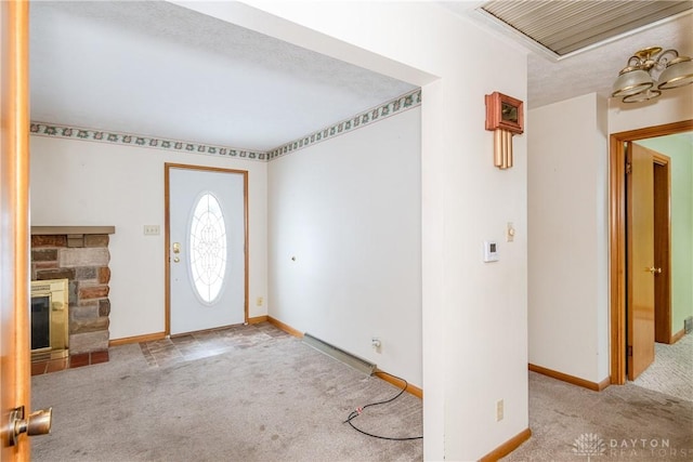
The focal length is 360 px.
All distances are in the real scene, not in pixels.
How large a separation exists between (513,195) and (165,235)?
372 cm

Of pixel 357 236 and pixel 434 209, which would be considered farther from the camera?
pixel 357 236

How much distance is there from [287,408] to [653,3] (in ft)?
10.00

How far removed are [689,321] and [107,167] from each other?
6.81 metres

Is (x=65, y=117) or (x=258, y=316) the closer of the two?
(x=65, y=117)

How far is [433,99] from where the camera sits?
1.71m

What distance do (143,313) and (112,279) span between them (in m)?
0.50

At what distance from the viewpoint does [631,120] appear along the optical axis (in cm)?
281

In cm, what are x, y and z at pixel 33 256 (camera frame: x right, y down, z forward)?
(-299, 25, 346)

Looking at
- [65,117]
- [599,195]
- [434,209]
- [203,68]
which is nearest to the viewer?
[434,209]

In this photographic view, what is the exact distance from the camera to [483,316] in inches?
74.2

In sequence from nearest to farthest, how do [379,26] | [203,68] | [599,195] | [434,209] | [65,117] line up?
1. [379,26]
2. [434,209]
3. [203,68]
4. [599,195]
5. [65,117]

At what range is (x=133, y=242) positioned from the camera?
3992mm

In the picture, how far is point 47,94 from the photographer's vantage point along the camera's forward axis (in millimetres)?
2758

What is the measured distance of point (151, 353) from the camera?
3.65 metres

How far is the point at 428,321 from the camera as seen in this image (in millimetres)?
1763

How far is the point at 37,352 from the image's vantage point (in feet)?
11.2

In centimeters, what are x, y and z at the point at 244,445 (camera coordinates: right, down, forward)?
(-60, 126, 213)

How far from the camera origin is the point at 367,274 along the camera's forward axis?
3230 millimetres

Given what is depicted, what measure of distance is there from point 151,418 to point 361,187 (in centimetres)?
234

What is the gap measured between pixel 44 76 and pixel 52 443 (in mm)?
2322

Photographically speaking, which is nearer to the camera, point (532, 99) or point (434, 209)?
point (434, 209)

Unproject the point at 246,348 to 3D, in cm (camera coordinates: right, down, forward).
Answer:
(-105, 123, 379)
